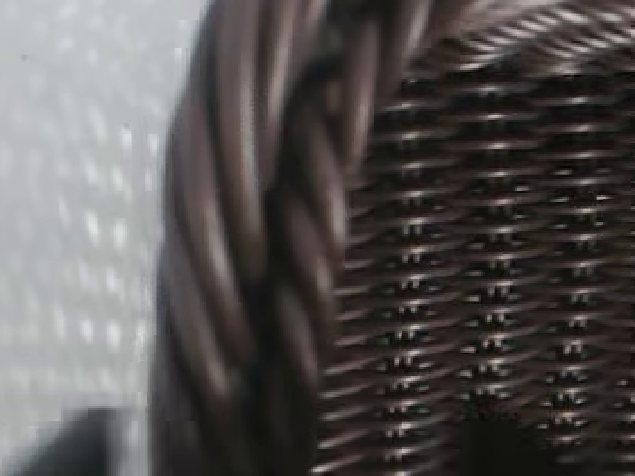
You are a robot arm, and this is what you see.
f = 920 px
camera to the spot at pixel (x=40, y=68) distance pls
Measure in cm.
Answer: roughly 22.9 cm
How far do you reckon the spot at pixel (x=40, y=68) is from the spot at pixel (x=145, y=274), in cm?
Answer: roughly 5.9 cm
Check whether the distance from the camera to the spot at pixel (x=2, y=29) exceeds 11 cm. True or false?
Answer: true
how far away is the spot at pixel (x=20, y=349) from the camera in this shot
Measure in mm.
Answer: roughly 245 mm
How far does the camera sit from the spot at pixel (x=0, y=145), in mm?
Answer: roughly 232 mm
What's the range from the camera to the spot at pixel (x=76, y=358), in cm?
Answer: roughly 24.9 cm
